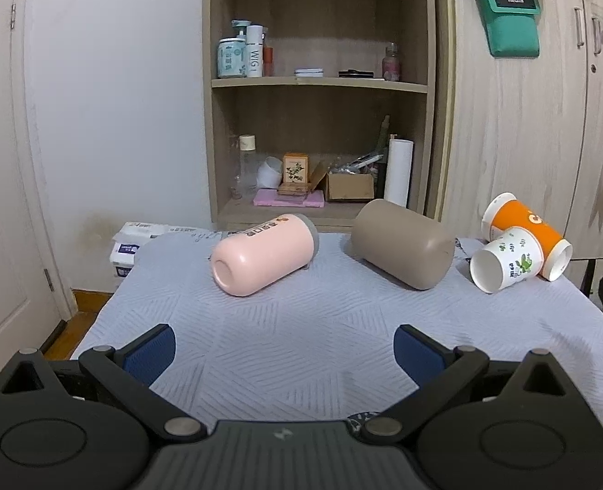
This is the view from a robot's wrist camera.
**depth of point (270, 204)
(Unit: inches)**
32.6 inches

**Is the camera more than 8 inches away from the taupe cup at (403, 250)?**
yes

**Depth to the pink cup at (265, 254), please. (Unit: inches)**
13.0 inches

**From the camera, how far is point (478, 185)? (Unit: inches)**
25.8 inches

